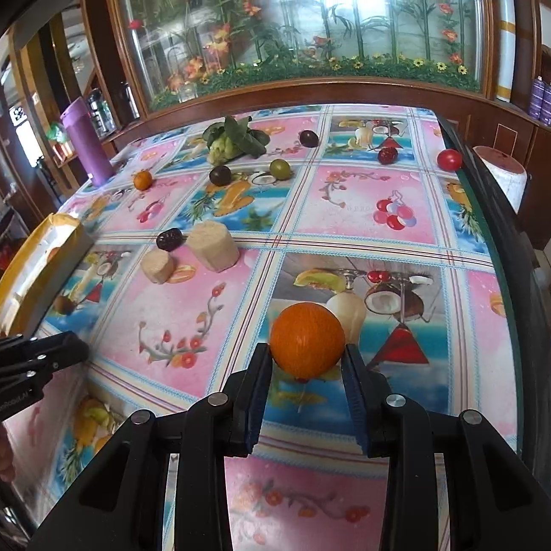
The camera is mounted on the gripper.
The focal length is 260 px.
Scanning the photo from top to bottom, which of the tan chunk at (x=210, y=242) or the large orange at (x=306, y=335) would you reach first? the tan chunk
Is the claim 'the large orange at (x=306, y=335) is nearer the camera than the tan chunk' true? yes
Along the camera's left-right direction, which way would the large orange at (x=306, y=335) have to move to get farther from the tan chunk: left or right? right
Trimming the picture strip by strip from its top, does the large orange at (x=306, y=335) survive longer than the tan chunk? yes
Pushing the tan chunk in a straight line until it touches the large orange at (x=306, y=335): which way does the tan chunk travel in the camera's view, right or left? right
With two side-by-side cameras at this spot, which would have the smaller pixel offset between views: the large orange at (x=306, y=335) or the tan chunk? the tan chunk
